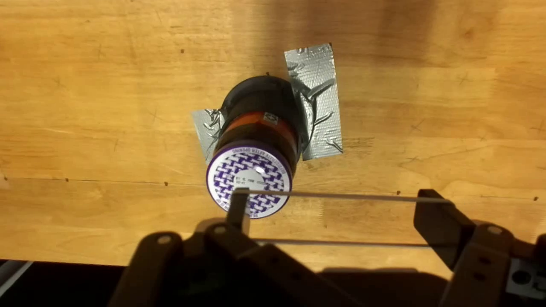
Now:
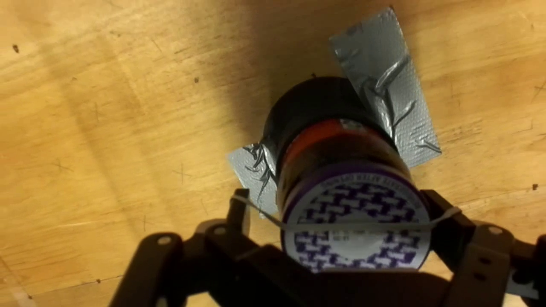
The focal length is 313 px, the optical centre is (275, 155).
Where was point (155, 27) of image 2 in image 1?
[160, 3]
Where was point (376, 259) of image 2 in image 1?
[258, 198]
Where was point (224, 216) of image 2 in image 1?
[179, 156]
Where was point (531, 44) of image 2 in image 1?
[414, 97]
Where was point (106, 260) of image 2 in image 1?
[77, 165]
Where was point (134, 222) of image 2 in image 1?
[107, 142]
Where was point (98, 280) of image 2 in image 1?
[66, 179]
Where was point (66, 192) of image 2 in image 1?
[58, 104]
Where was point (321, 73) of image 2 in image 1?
[273, 74]
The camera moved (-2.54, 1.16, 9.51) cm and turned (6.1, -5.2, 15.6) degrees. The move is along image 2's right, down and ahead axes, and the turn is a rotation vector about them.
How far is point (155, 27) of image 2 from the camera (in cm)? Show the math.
In image 1: (160, 3)
Lens distortion: small
With the camera's turn undone = (160, 3) rotated by (-6.1, 5.2, -15.6) degrees = (165, 76)
Disparity in y = 76 - 27 = 49 px
Pixels from centre = 76 - 155 = -79 px
Depth = (focal length * move down - pixels from centre * move ahead) / disparity = (313 * 1.16 - (-79) * 9.51) / 49 = (363.08 - (-751.29)) / 49 = 1114.37 / 49 = 22.7 cm
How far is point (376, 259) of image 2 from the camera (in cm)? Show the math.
In image 1: (258, 198)
Lens distortion: small
With the camera's turn undone = (258, 198) rotated by (-6.1, 5.2, -15.6) degrees = (303, 231)
Disparity in x = 303 - 376 = -73 px
Pixels from centre = 303 - 275 = 28 px
Depth = (focal length * move right - pixels from centre * move ahead) / disparity = (313 * (-2.54) - 28 * 9.51) / (-73) = (-795.02 - 266.28) / (-73) = -1061.3 / (-73) = 14.5 cm
